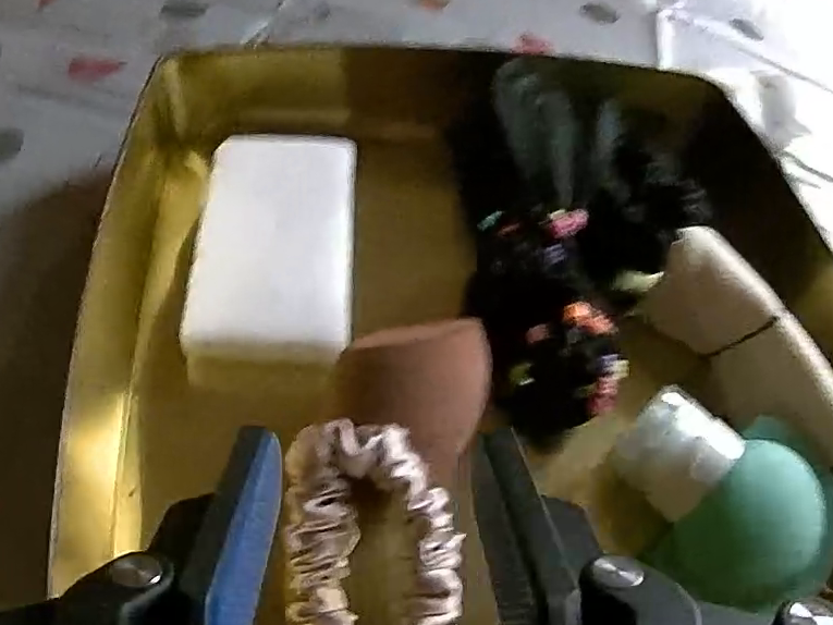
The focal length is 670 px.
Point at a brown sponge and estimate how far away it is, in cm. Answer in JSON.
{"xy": [417, 370], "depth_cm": 19.4}
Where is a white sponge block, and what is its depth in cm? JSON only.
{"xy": [270, 256], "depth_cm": 24.2}
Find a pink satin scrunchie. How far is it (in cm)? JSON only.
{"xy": [374, 572], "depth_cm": 18.0}
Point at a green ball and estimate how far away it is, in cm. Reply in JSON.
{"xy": [749, 517], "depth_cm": 17.4}
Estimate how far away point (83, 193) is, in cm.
28.5
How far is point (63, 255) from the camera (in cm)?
26.2
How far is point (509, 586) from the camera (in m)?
0.087
